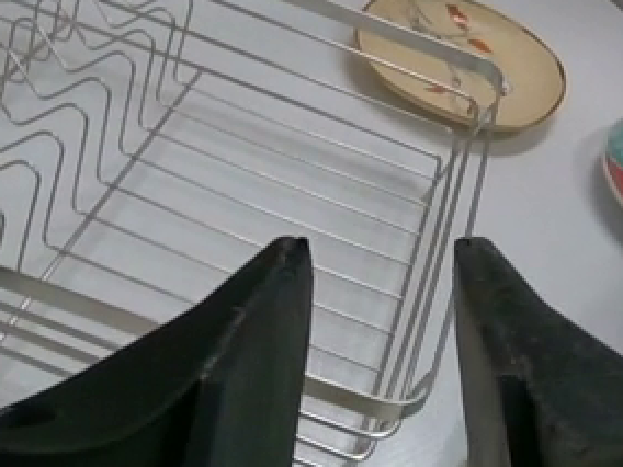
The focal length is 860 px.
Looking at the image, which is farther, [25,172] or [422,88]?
[422,88]

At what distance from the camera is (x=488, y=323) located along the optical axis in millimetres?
103

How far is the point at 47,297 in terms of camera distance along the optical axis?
14.73 inches

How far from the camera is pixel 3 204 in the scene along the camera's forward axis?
1.793ft

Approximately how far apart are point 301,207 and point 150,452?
0.534m

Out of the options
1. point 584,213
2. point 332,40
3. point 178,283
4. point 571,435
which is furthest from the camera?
point 332,40

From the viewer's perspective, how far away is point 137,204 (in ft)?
1.873

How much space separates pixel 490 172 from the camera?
26.69 inches

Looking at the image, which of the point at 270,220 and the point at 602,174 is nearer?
the point at 270,220

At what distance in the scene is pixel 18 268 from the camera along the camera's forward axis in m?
0.514

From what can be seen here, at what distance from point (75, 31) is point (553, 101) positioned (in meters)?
0.402

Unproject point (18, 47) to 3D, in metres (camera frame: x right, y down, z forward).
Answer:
(-0.216, -0.139, 0.655)

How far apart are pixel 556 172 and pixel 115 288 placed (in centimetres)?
37.1

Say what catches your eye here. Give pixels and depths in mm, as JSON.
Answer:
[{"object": "beige plate", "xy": [529, 75], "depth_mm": 759}, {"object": "rack", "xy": [380, 259], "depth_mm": 582}]

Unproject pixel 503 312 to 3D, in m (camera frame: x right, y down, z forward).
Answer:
(0.023, 0.010, 0.103)

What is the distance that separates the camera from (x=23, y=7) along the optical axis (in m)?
0.688

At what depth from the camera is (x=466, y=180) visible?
2.167 ft

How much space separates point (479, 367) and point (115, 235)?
1.508 feet
